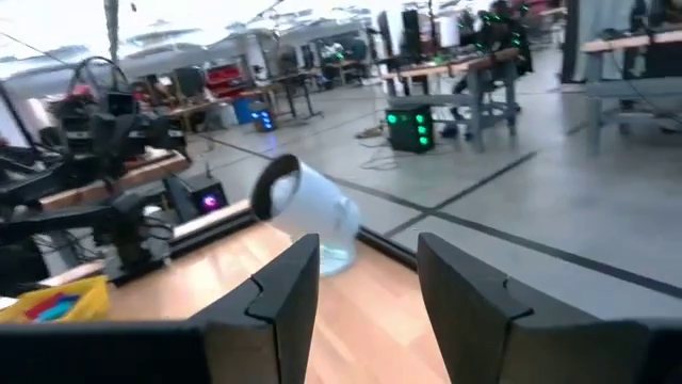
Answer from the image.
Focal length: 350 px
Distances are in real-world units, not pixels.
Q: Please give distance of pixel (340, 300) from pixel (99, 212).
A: ~49.4 cm
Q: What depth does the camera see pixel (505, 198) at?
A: ~239.4 cm
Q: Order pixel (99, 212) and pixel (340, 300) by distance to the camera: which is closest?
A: pixel (340, 300)
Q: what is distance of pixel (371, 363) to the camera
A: ~37.2 cm
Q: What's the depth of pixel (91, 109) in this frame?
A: ~54.4 cm
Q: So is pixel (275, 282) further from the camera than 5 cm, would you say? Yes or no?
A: yes
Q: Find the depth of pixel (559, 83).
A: ~505.8 cm
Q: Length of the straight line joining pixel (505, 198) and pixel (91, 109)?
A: ~242.0 cm
